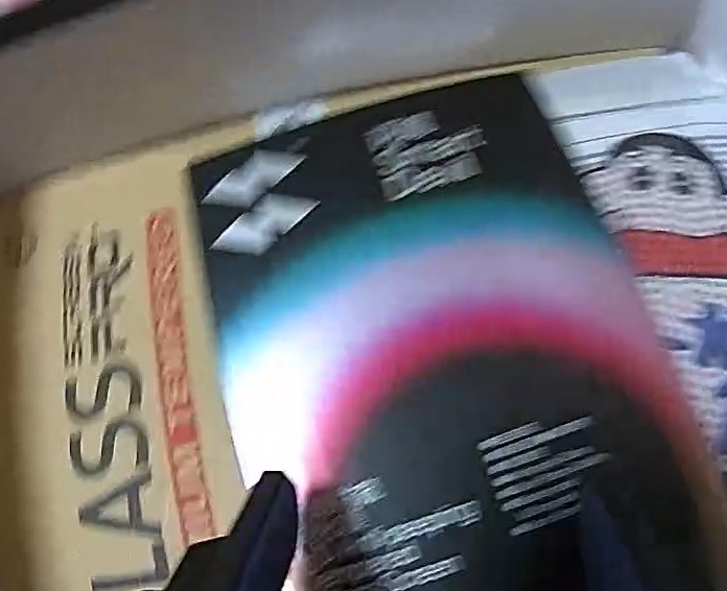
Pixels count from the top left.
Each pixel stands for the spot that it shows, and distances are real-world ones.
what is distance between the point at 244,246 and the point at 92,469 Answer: It's about 86 mm.
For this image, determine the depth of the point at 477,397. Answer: Approximately 153 mm.
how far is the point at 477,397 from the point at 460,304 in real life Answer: Best guess: 25 mm.
